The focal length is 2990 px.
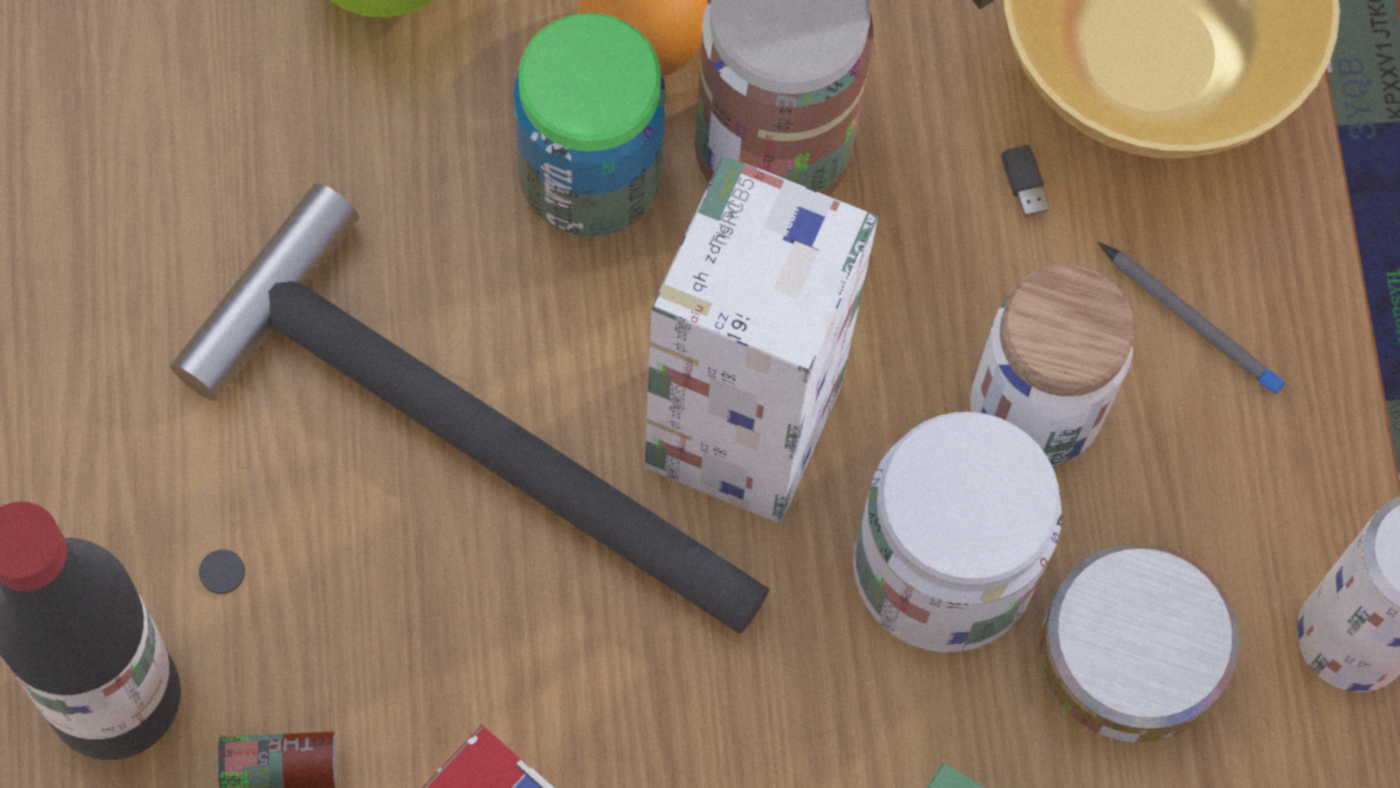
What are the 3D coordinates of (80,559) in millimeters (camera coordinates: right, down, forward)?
(-243, 65, 1171)

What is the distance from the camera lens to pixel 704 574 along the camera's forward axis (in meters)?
1.33

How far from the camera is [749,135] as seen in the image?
134.1 cm

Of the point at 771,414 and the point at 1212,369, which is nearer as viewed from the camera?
the point at 771,414

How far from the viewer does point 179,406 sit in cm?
138.1

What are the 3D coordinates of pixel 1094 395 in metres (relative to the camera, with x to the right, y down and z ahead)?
(0.172, 0.001, 1.301)

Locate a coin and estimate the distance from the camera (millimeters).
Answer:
(221,571), 1352 millimeters

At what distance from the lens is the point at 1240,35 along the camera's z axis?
145.5 cm

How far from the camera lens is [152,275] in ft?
4.60

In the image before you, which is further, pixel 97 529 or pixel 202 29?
pixel 202 29

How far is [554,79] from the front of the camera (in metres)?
1.32

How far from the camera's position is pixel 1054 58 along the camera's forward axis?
4.735 ft

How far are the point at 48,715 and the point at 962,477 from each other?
1.312 feet

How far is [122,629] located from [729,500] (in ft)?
0.99

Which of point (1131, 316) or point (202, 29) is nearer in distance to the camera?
point (1131, 316)

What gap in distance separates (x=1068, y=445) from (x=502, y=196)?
0.965 ft

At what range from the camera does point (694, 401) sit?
1.27 meters
